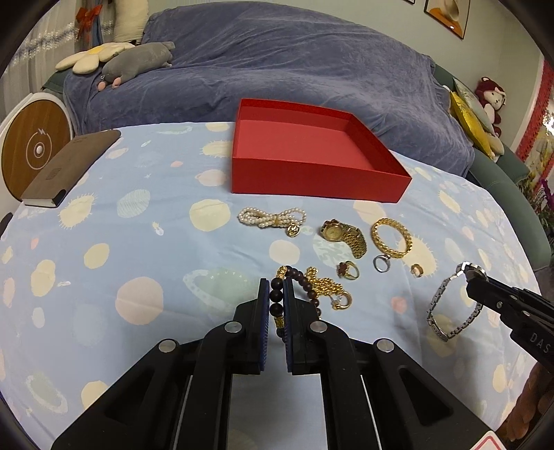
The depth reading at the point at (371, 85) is 35.6in.
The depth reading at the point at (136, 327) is 5.3in.
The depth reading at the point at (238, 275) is 7.2in.
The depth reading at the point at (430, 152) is 31.9in.
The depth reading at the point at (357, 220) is 9.9in.
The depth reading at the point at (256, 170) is 8.9in.
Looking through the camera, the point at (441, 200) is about 13.2in away.
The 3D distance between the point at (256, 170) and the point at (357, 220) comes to 5.3in.
